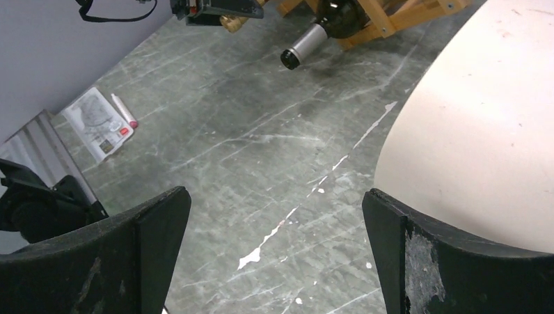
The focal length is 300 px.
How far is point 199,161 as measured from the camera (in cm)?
48.6

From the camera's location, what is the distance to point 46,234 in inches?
15.61

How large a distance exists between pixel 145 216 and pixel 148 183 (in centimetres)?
41.9

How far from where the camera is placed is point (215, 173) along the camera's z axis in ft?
1.536

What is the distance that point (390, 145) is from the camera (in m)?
0.217

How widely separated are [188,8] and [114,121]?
307 millimetres

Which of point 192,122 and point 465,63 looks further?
point 192,122

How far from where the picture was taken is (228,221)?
43.1 centimetres

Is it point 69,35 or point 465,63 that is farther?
point 69,35

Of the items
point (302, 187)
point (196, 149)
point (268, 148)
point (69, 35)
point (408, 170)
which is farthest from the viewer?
point (69, 35)

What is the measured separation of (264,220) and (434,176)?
10.33 inches

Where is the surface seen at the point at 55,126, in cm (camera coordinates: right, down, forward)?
(-43.9, -6.1, 60.8)

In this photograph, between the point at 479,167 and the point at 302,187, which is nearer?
the point at 479,167

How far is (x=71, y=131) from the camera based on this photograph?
1.934ft

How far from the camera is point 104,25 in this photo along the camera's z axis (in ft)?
1.997

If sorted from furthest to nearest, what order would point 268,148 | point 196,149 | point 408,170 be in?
point 196,149 > point 268,148 > point 408,170

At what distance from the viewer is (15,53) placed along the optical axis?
0.546m

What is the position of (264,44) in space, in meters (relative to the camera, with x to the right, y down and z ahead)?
(-0.023, -0.207, 0.558)

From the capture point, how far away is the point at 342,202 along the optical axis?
401 millimetres

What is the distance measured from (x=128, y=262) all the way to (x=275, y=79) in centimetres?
45.7

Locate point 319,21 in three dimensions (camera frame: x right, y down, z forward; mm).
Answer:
(60, -194, 428)

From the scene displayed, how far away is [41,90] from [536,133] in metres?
0.765
